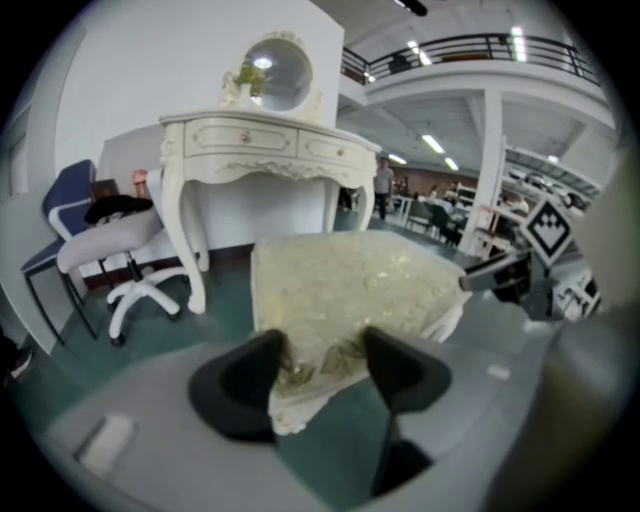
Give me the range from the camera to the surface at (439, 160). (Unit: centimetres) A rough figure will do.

The camera is 444 centimetres from the surface at (439, 160).

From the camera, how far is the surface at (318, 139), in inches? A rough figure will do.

Close to 21 inches.

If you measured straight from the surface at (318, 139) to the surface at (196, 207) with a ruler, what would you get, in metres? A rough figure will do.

It comes to 0.71 metres.

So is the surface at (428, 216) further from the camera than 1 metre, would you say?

Yes

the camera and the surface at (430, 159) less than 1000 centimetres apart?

Yes

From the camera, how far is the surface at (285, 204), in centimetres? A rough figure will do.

It's 100 centimetres away.

